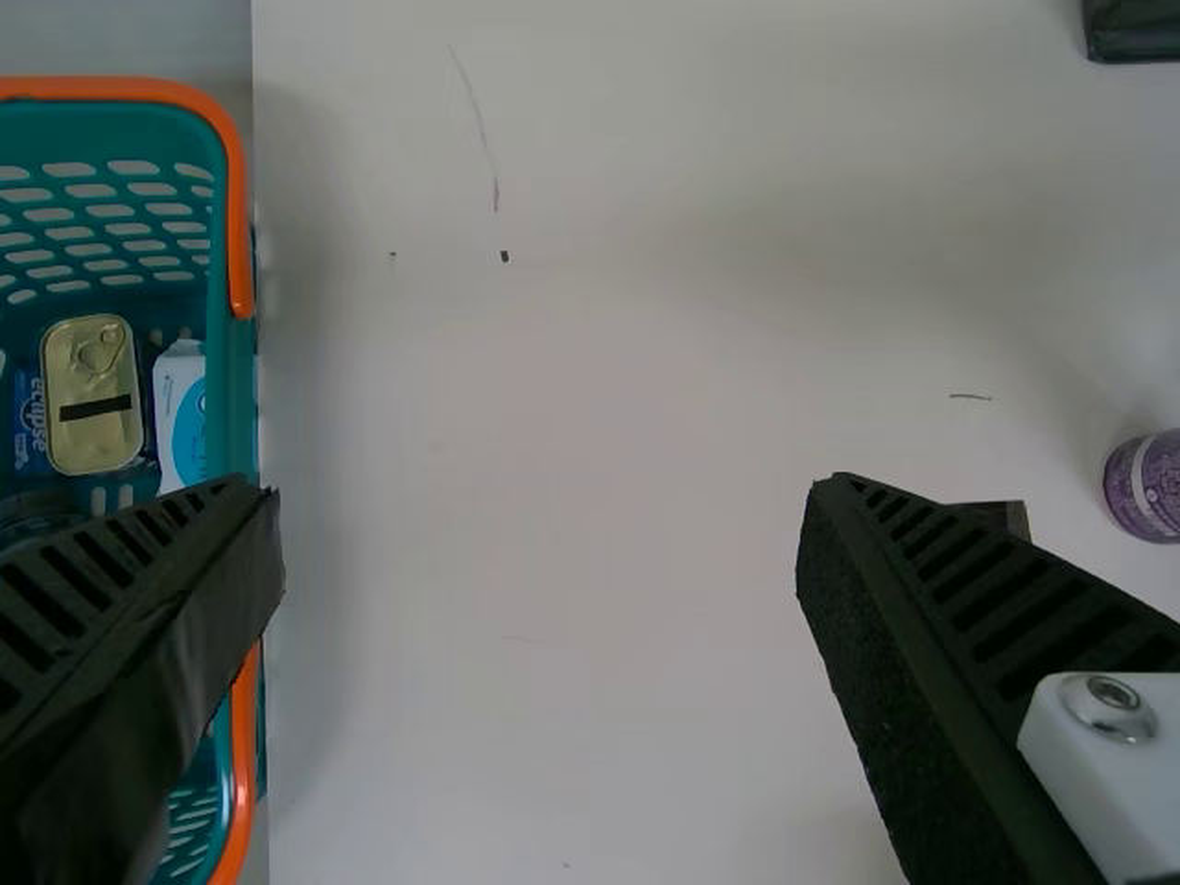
The breadth of the gold-lidded tin located at [87, 351] is about 2.2 inches.
Lengthwise, the gold-lidded tin located at [87, 351] comes in at around 3.9 inches.
The picture puts the gold-lidded tin located at [87, 351] at a depth of 17.6 inches.
